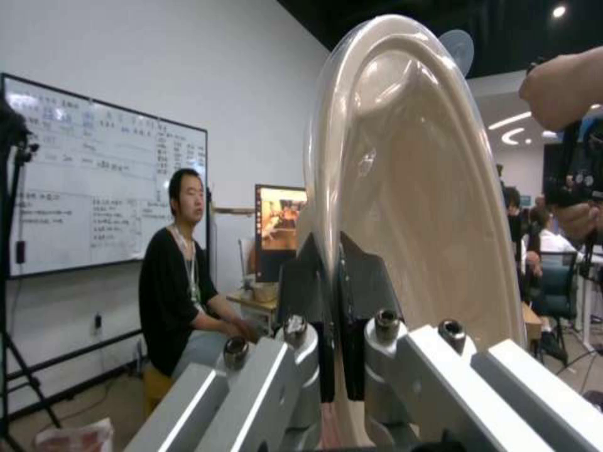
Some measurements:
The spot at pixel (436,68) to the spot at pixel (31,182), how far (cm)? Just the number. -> 234
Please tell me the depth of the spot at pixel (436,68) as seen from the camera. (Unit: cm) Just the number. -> 16
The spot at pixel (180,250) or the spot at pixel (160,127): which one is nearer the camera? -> spot at pixel (180,250)
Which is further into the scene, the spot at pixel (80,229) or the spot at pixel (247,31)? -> spot at pixel (247,31)
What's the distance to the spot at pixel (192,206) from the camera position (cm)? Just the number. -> 176
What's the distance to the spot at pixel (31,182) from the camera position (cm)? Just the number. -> 179
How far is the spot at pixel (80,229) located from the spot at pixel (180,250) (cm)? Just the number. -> 87
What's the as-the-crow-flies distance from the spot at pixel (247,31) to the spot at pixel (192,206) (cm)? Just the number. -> 230
